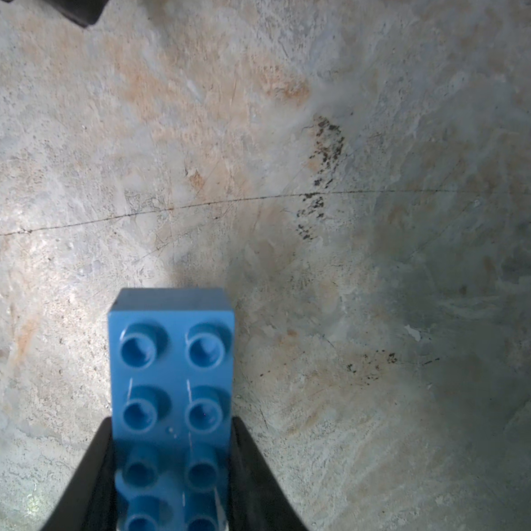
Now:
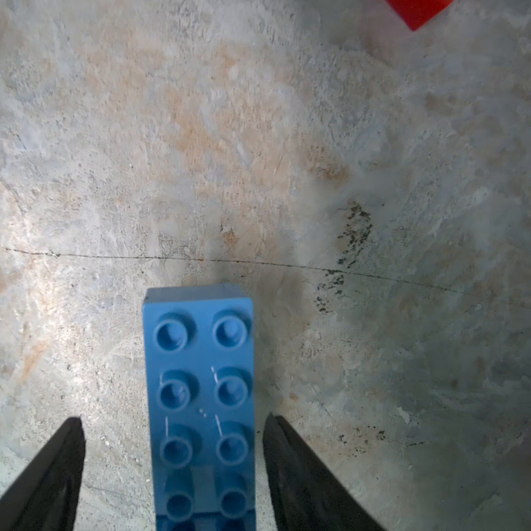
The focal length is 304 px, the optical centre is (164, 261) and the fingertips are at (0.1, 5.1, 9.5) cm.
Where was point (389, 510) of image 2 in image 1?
[414, 435]
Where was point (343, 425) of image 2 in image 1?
[349, 354]
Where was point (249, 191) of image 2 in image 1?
[208, 128]
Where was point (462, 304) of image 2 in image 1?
[458, 203]
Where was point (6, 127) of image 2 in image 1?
out of view
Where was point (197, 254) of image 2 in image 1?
[166, 204]
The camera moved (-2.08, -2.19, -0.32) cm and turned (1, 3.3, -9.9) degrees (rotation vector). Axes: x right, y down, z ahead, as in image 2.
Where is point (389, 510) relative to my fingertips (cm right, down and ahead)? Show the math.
In image 1: (414, 435)
Lens distortion: small, but non-square pixels can throw off triangulation
Depth by eye ≈ 18.3 cm
Right of the camera ≈ 13.5 cm
Down from the camera ≈ 14.1 cm
Offset = (right, down, depth) − fingertips = (13.5, 14.1, 18.3) − (0.1, 5.1, 9.5) = (13.4, 9.0, 8.8) cm
Is that point where the fingertips would close? no
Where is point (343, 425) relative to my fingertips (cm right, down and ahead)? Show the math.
In image 1: (349, 354)
Lens distortion: small, but non-square pixels can throw off triangulation
Depth by eye ≈ 17.6 cm
Right of the camera ≈ 10.3 cm
Down from the camera ≈ 8.9 cm
Offset = (right, down, depth) − fingertips = (10.3, 8.9, 17.6) − (0.1, 5.1, 9.5) = (10.2, 3.8, 8.1) cm
Is that point where the fingertips would close? no
